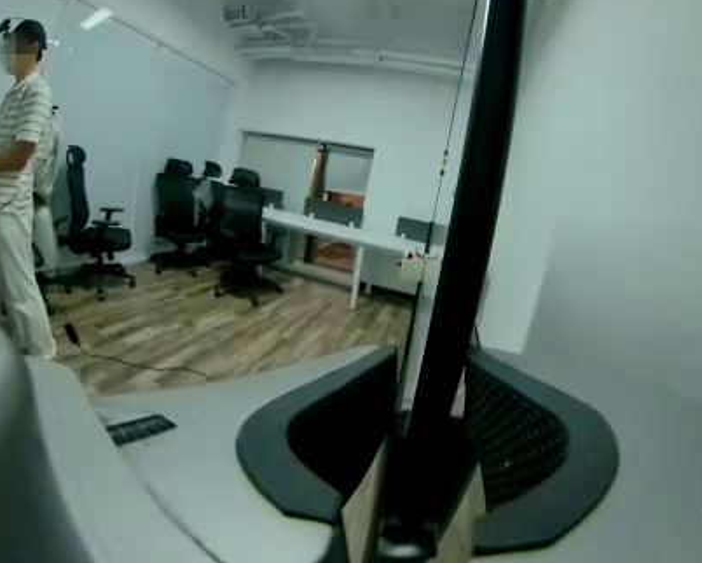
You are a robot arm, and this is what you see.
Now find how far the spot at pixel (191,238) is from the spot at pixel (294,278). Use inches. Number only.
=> 48.1
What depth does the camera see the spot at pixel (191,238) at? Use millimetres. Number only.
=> 2700
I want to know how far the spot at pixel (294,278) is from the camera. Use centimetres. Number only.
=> 331.0
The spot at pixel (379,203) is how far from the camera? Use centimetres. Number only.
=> 289.4
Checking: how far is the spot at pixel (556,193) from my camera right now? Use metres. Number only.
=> 1.019
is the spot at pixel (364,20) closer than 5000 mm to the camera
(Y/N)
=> Y
